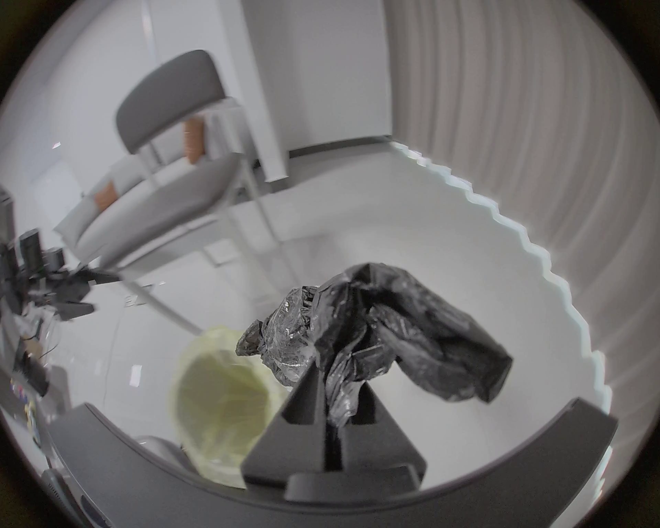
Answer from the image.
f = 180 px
Can you tell how much farther the camera is from point <483, 289> than from point <409, 417>? Measure in millimetres. Digits only.
182

How far does point <397, 415> lie from the point of view of this shot? Measure in millimetres. Digits only.
347

More than 100 millimeters between the camera and point <217, 340>? Yes or no?
yes

Along the viewing direction, how far away is point <205, 170>? Measure in millimetres. Digits only.
349

